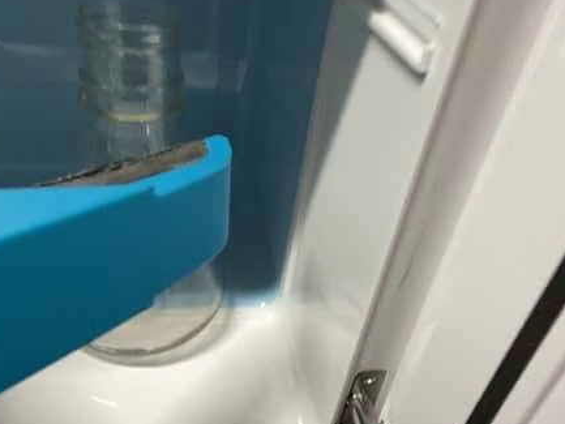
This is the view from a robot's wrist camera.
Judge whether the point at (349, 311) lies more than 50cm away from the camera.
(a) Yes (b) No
b
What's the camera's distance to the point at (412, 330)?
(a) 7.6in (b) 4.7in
a
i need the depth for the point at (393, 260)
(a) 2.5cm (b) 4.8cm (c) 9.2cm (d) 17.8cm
d
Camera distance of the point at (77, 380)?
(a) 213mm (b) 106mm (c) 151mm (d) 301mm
a
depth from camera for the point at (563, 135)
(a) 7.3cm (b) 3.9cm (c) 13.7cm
c
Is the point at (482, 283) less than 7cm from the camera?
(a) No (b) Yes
a
